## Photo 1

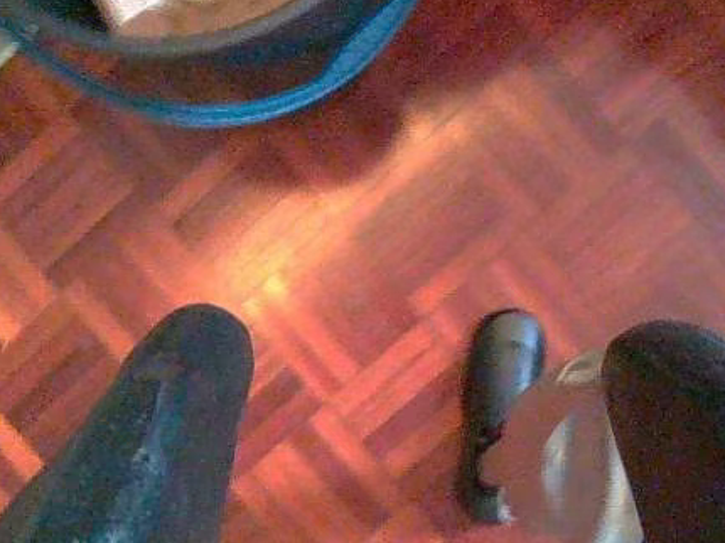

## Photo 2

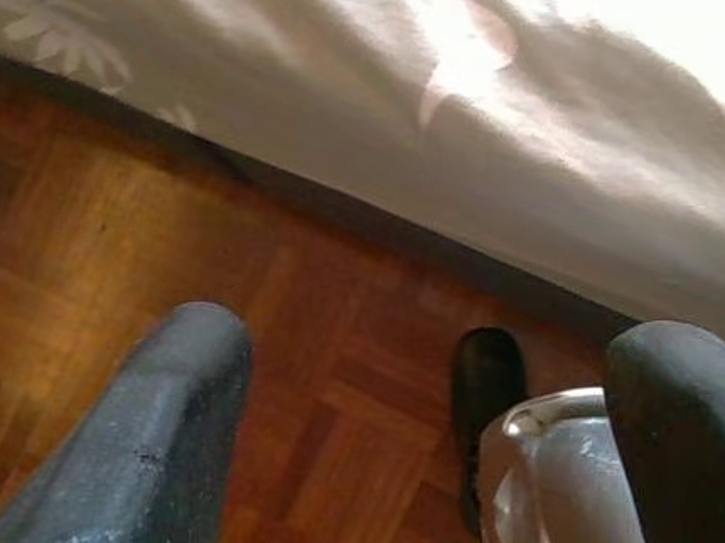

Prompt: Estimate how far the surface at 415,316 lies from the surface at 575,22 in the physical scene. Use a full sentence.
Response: Going straight from the surface at 575,22 to the surface at 415,316 covers 44.8 cm.

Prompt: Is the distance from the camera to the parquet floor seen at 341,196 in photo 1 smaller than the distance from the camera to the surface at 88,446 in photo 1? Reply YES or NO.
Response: NO

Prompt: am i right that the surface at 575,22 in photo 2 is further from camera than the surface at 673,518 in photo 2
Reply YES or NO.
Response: YES

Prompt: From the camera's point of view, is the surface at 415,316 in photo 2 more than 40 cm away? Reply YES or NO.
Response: YES

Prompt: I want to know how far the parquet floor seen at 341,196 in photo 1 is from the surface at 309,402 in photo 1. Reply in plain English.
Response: Straight-line distance, the parquet floor seen at 341,196 in photo 1 to the surface at 309,402 in photo 1: 19.5 cm.

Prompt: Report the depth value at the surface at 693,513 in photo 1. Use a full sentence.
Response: Looking through the camera, the surface at 693,513 in photo 1 is about 7.4 cm away.

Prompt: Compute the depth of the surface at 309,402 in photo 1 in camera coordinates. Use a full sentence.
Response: The camera depth at the surface at 309,402 in photo 1 is 62.4 cm.

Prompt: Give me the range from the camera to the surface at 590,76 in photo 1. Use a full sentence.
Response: Seen from the camera, the surface at 590,76 in photo 1 lies at a depth of 62.4 cm.

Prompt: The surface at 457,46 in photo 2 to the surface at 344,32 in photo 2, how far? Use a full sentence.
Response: The segment joining the surface at 457,46 in photo 2 and the surface at 344,32 in photo 2 has a length of 4.4 cm.

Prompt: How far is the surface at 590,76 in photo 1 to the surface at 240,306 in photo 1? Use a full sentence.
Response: The real-world distance between the surface at 590,76 in photo 1 and the surface at 240,306 in photo 1 is approximately 39.1 cm.

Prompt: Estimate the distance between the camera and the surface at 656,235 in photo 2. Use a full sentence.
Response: The camera is separated from the surface at 656,235 in photo 2 by 26.4 cm.

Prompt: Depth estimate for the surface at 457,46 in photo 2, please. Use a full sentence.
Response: Looking through the camera, the surface at 457,46 in photo 2 is about 25.5 cm away.

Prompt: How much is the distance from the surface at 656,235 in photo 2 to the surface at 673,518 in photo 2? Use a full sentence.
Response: In the real scene, the surface at 656,235 in photo 2 and the surface at 673,518 in photo 2 are separated by 20.4 cm, point to point.

